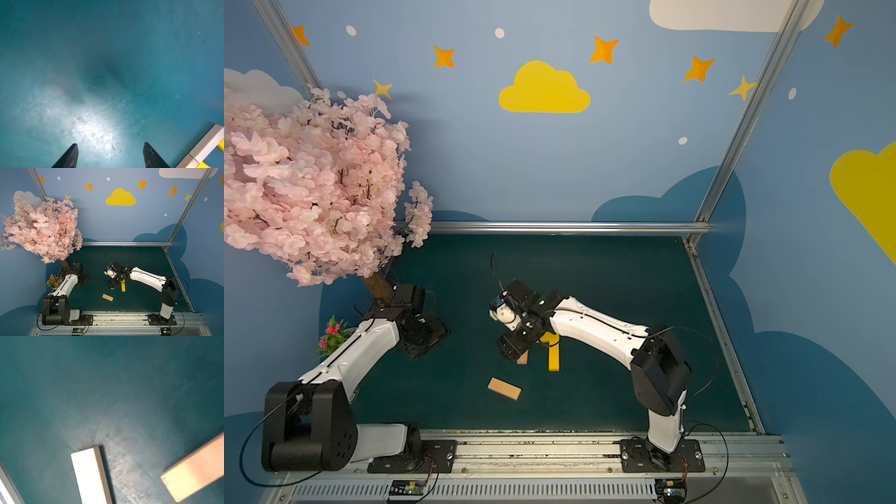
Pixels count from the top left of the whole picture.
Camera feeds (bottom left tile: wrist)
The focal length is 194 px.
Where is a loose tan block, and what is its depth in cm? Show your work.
Position in the image: (94, 490)
Opposite edges: (80, 495), (108, 489)
Apparent span = √((108 - 80)² + (495 - 489)²) = 29 px
Actual span ≈ 3.4 cm
Distance from the camera = focal length · actual span / apparent span = 194 · 3.4 / 29 = 22.7 cm
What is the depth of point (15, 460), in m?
0.257
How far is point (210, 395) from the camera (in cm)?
19.2
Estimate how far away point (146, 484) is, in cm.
21.3
